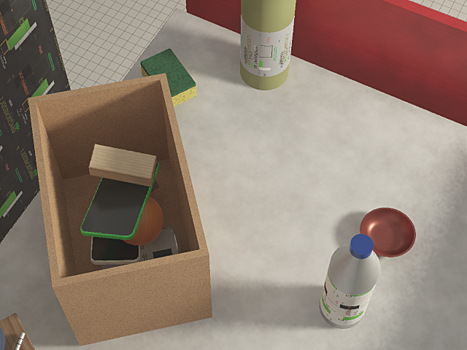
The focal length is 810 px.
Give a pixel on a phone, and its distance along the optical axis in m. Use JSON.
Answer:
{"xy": [116, 208], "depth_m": 1.148}

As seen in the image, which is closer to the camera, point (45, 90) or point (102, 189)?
point (102, 189)

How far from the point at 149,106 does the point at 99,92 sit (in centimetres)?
8.8

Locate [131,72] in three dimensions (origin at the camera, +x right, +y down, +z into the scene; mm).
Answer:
(-183, -185, 1466)

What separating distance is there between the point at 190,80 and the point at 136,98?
8.68 inches

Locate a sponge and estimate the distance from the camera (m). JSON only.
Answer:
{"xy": [174, 75], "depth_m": 1.417}

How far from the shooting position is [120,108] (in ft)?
3.998

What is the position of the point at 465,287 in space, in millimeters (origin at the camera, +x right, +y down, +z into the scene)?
(357, 174, 1255)

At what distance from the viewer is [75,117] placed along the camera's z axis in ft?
3.979

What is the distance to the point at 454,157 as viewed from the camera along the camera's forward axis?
1.377m

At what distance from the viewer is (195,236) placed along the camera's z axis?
1.071 metres

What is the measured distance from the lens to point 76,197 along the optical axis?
133.0cm

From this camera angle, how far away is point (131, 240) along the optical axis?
3.849ft

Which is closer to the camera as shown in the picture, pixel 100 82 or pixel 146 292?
pixel 146 292

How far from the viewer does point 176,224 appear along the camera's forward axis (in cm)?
130.5

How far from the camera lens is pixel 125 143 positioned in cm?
129.9

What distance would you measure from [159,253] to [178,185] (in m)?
0.112

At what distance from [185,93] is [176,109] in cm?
3.2

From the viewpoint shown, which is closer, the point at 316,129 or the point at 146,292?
the point at 146,292
